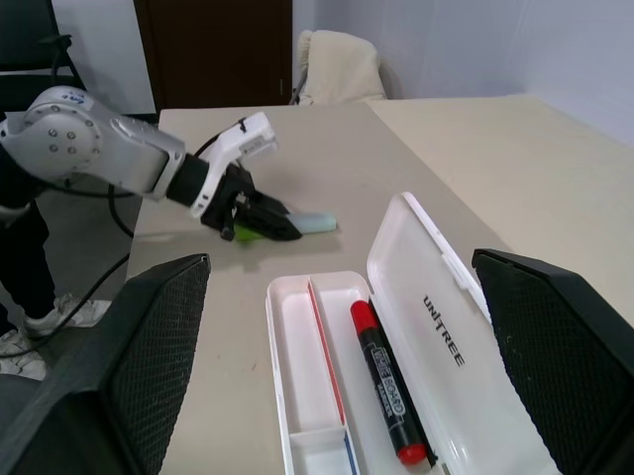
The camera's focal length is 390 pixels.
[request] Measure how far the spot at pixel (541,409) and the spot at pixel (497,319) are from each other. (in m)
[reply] 0.022
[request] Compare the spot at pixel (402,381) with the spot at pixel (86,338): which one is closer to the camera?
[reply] spot at pixel (86,338)
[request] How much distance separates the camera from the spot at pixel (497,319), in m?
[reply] 0.090
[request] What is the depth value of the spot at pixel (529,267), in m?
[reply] 0.079
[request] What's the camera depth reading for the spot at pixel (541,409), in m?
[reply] 0.073
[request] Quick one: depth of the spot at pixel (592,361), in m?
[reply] 0.061
